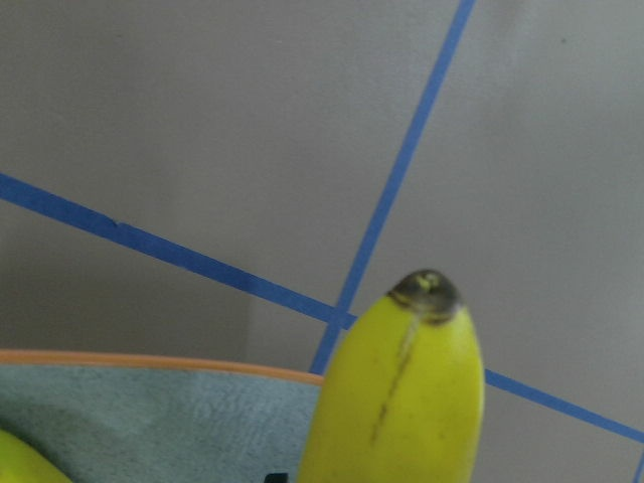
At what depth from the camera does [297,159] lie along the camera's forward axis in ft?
0.850

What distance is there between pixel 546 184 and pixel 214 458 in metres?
0.298

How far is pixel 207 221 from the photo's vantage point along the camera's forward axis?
0.241 metres

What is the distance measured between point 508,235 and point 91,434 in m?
0.289

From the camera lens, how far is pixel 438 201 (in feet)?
1.011

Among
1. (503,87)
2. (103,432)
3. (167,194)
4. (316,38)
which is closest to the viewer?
(103,432)

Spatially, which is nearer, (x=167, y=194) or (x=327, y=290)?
(x=167, y=194)

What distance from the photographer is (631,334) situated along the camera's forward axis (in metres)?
0.434

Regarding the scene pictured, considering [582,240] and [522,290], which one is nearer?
[522,290]

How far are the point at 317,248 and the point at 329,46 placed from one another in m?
0.113

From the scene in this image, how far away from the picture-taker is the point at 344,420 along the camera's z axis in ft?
0.436

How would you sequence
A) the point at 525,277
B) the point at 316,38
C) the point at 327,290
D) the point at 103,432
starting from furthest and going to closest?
the point at 525,277, the point at 327,290, the point at 316,38, the point at 103,432

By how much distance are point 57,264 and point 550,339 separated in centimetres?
35.6

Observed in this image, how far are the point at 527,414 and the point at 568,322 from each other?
0.270 ft

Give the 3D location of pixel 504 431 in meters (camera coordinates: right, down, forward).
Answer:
(0.144, 0.148, 0.367)

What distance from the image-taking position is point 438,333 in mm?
138

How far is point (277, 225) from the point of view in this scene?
10.18 inches

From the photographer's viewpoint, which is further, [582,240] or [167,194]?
[582,240]

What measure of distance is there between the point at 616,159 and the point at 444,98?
19.2 cm

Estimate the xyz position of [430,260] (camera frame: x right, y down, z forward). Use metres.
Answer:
(0.072, 0.011, 0.311)

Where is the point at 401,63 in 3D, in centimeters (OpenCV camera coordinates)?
(4.8, -10.9, 28.3)

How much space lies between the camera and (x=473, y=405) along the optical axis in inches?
5.46

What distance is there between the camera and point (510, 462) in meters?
0.375
